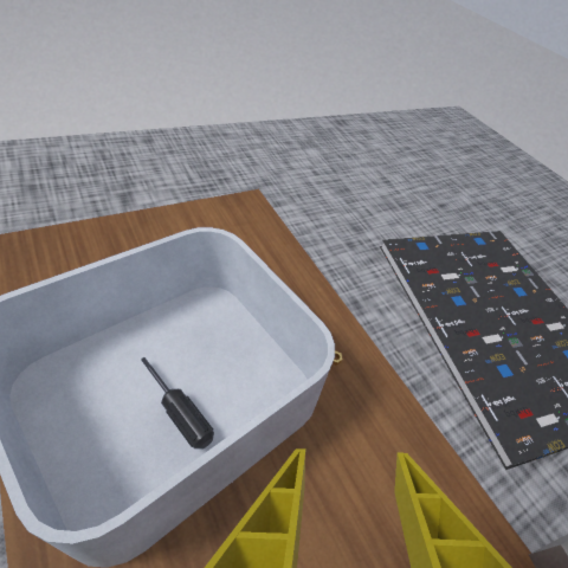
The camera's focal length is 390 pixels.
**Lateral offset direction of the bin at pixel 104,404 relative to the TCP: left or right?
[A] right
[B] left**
B

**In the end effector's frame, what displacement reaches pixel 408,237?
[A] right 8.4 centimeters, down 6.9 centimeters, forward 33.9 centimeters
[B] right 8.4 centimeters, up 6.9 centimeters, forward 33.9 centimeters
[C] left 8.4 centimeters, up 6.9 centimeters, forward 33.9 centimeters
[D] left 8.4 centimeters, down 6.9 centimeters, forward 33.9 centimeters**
B

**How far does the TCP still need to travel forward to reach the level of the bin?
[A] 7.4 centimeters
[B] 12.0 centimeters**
B

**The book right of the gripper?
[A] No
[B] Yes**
B

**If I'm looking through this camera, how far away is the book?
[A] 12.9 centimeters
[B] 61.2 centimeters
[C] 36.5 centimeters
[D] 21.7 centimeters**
C

